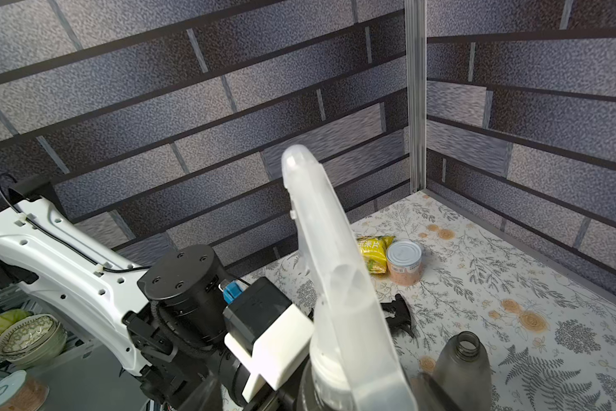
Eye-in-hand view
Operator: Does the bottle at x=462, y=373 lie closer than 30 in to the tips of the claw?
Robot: Yes
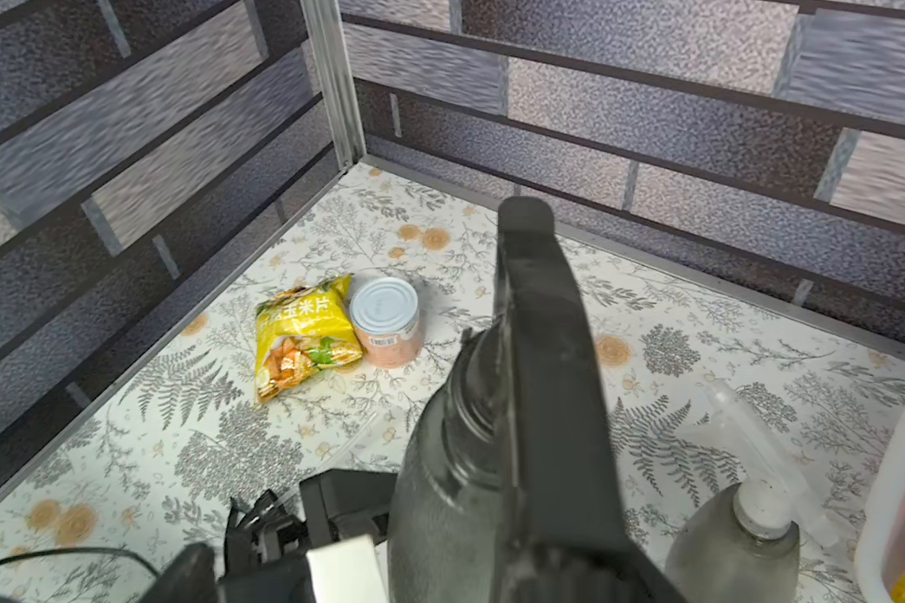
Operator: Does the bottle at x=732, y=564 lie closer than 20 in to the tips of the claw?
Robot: Yes
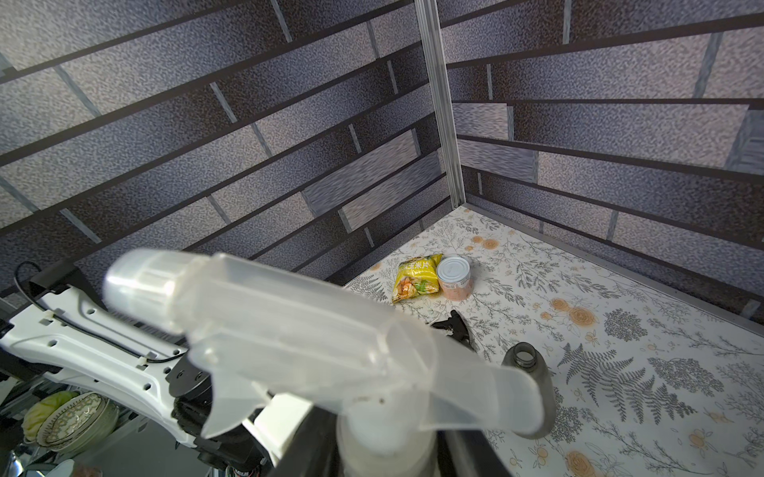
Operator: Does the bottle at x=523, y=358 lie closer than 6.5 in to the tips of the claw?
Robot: No
